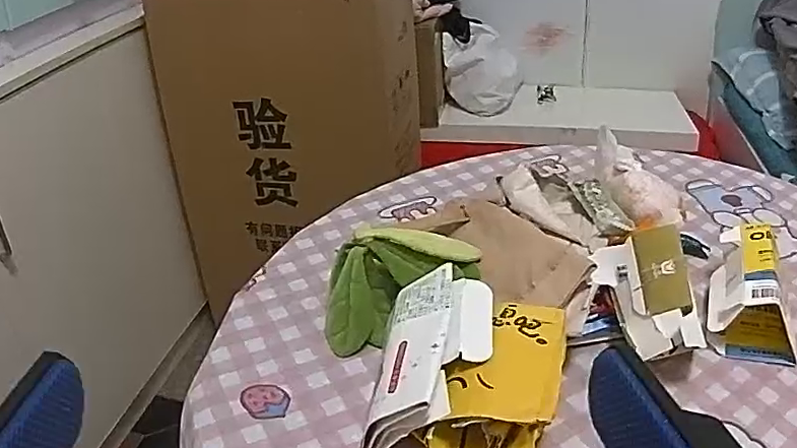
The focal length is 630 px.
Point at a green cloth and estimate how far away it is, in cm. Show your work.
Position in the image: (371, 281)
Edges: (325, 320), (443, 235)
Size in pixels = sqrt((443 - 325)^2 + (320 - 235)^2) = 145 px
Actual size ≈ 9.1 cm
Depth = focal length * actual size / size in pixels = 630 * 9.1 / 145 = 39.5 cm
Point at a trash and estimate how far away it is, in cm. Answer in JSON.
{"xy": [547, 291], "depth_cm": 34.2}
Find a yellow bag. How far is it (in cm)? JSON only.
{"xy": [502, 393], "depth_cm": 27.6}
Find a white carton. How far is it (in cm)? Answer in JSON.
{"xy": [422, 352], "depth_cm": 29.4}
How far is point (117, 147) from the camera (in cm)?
109.1
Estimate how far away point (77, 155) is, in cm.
98.6
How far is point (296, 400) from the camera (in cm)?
34.0
